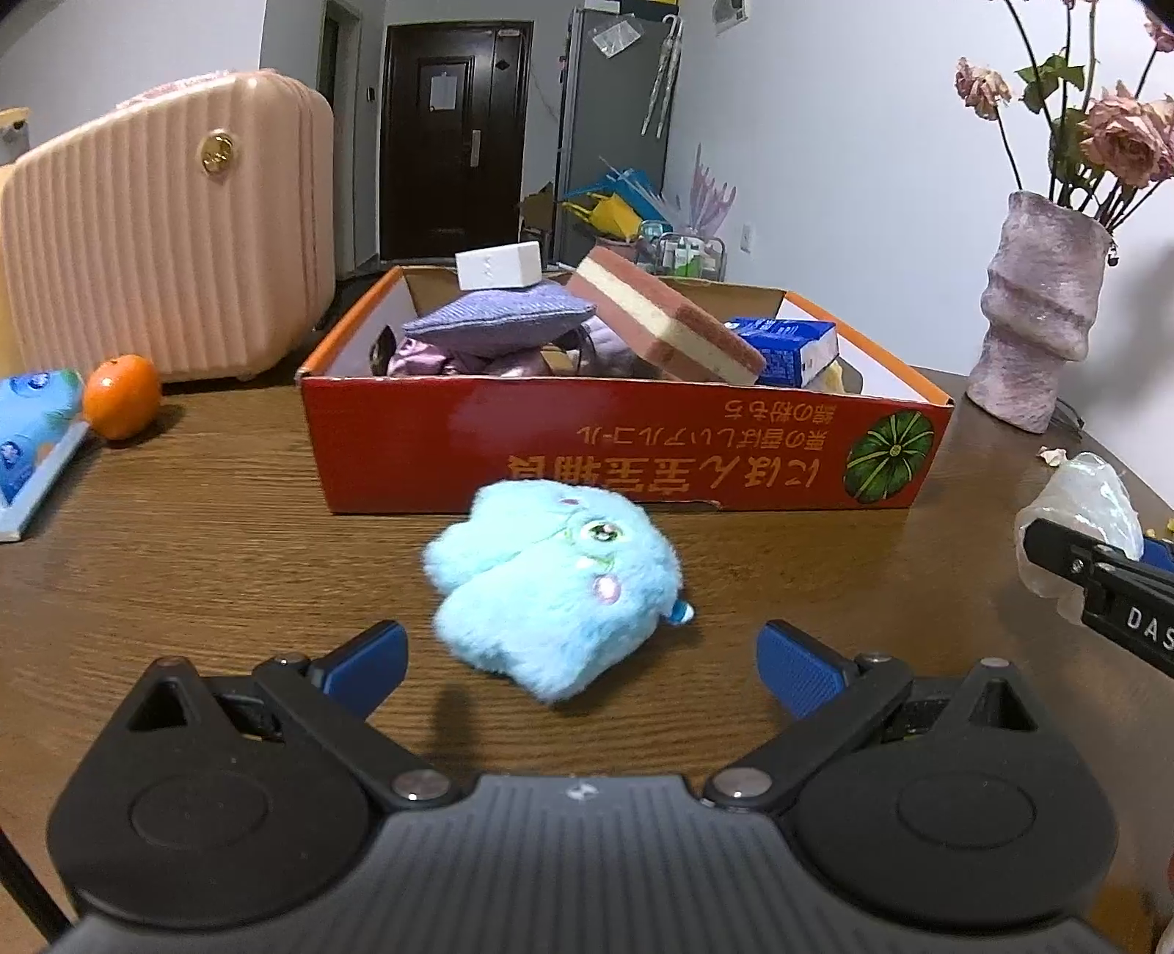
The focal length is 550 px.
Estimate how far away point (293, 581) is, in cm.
20.6
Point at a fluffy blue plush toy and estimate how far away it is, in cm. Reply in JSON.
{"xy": [556, 577], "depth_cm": 17.5}
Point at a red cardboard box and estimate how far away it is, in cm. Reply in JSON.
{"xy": [397, 445], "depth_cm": 22.6}
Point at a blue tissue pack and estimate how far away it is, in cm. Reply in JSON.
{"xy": [797, 349], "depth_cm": 26.2}
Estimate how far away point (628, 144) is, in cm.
246.6
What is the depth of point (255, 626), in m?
0.18
